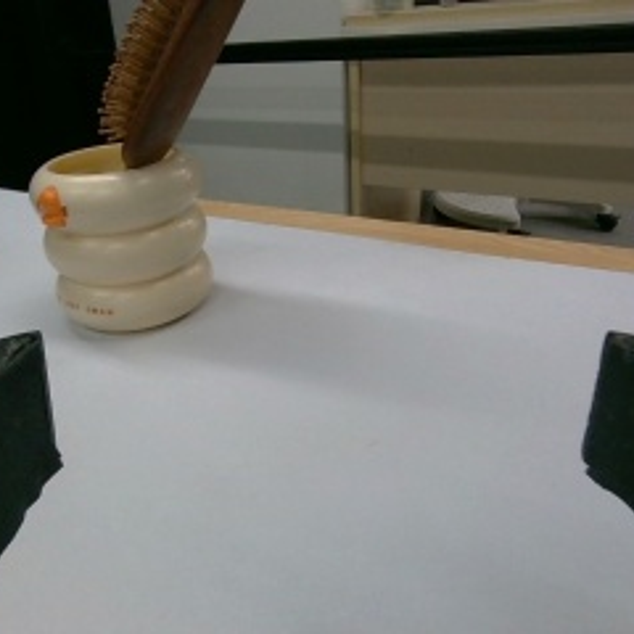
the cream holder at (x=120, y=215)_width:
10 centimeters
